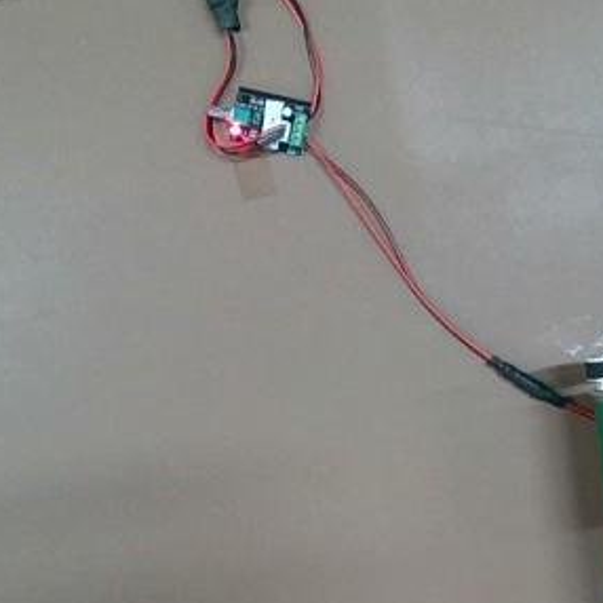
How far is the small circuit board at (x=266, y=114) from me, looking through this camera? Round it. 21 inches.
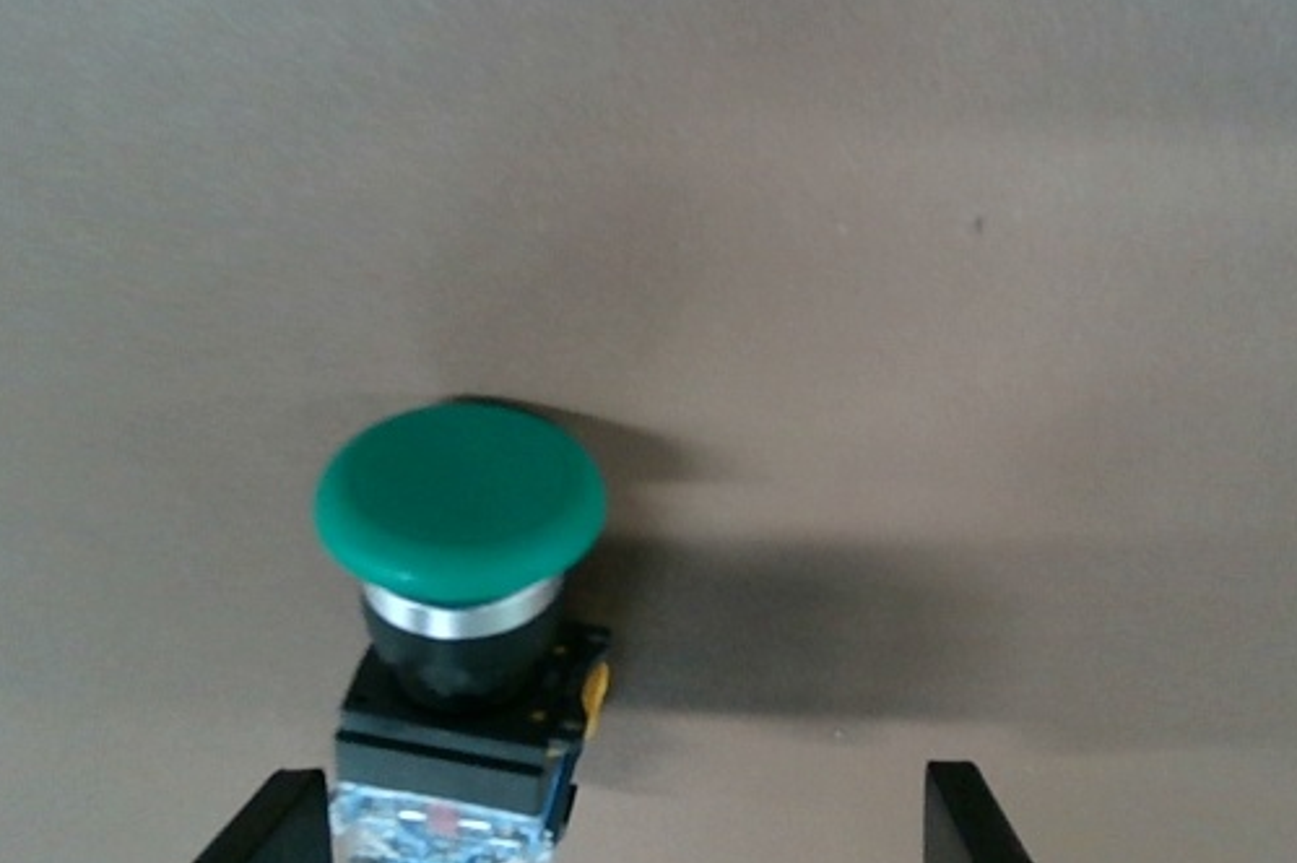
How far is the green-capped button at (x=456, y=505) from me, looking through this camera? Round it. 5 inches.
